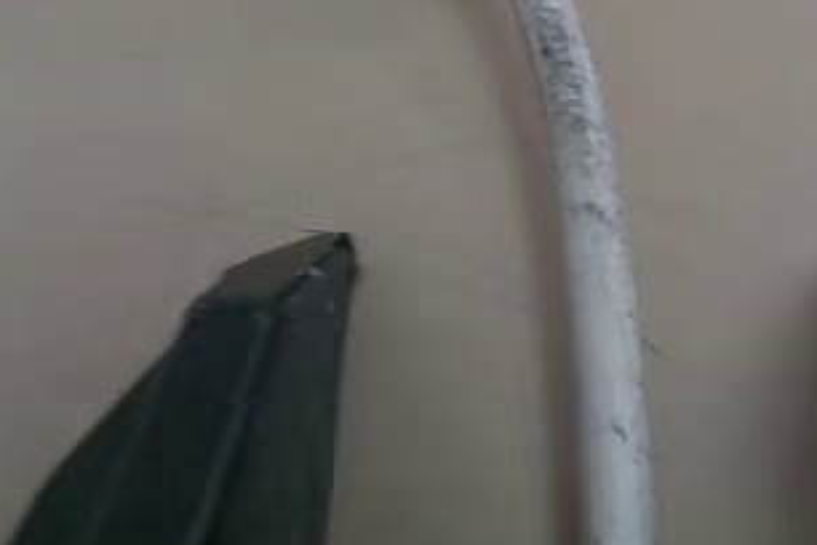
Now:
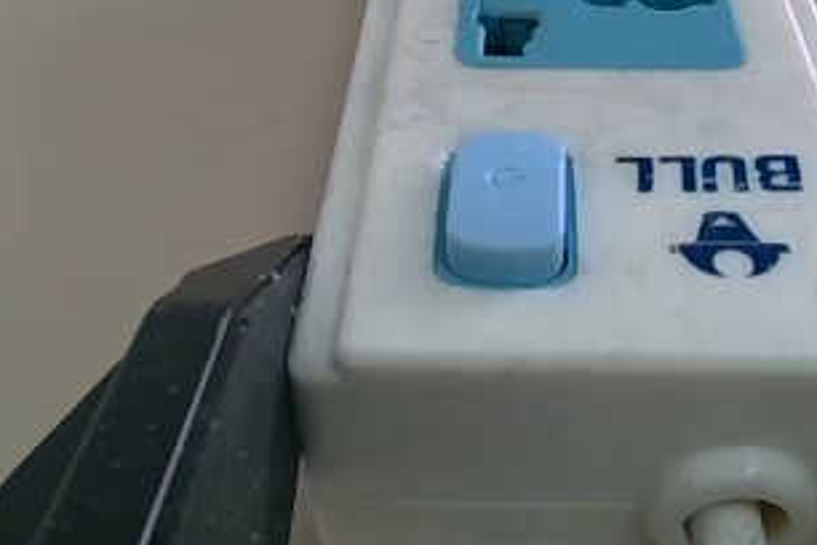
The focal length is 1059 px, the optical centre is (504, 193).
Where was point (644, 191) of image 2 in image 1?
moved
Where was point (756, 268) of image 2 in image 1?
moved
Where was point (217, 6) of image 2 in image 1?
out of view
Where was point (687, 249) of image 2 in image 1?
moved
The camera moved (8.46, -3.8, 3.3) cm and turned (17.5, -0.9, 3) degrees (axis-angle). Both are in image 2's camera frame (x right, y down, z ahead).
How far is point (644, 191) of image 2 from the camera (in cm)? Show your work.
In image 1: it moved, so can't triangulate
Depth ≈ 10.0 cm
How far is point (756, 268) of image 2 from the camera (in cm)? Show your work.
In image 1: it moved, so can't triangulate
Depth ≈ 9.2 cm
